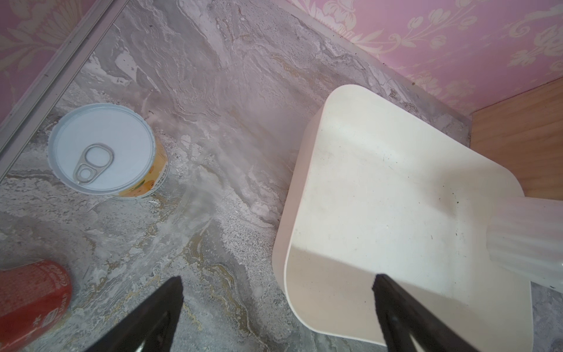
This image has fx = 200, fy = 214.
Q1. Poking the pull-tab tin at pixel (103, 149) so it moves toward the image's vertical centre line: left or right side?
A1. Left.

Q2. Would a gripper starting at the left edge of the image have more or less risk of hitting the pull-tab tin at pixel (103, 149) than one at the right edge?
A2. More.

